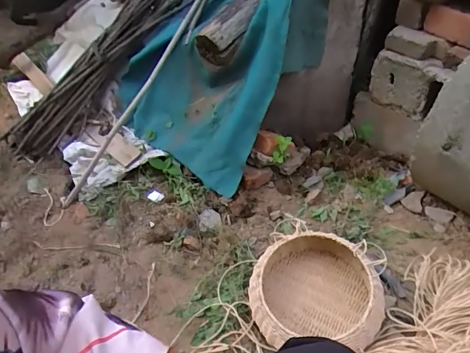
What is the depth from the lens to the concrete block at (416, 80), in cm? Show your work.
Edge pixels: (372, 66), (438, 93)
Physical size across the view ≈ 25.2 cm
Size in the image = sqrt((438 - 372)^2 + (93 - 66)^2) = 71 px
Focal length ≈ 370 px
Depth = focal length * physical size / size in the image = 370 * 25.2 / 71 = 131.3 cm
